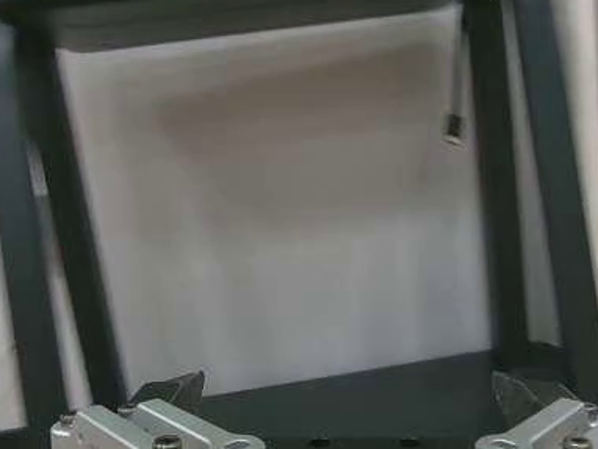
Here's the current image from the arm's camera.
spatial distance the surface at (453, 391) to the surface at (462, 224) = 24.0 centimetres.
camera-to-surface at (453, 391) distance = 77.8 centimetres.
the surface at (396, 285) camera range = 88.7 centimetres.
